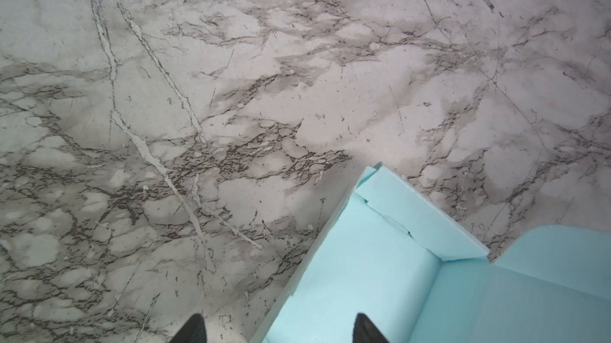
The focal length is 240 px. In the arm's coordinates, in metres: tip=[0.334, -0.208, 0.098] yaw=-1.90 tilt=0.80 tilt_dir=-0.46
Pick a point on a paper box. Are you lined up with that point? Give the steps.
Paper box: pixel (501, 330)
Going straight down, the gripper lands at: (257, 305)
Offset right in the picture ≈ 0.144 m
Offset up in the picture ≈ -0.010 m
Picture right, in the arm's axes = (cos(yaw), sin(yaw)) = (cos(-1.90), sin(-1.90)) = (-0.323, -0.946)
Picture up, in the arm's axes = (-sin(yaw), cos(yaw)) = (0.946, -0.323)
Move = offset right × picture right + offset up × picture up = 0.144 × (-0.323, -0.946) + (-0.010) × (0.946, -0.323) = (-0.056, -0.133) m
Target = tip + move = (0.334, -0.208) + (-0.056, -0.133) = (0.278, -0.341) m
Distance to move = √((-0.056)² + (-0.133)²) = 0.144 m
Lined up (within 0.02 m)? 0.144 ≥ 0.02, so no
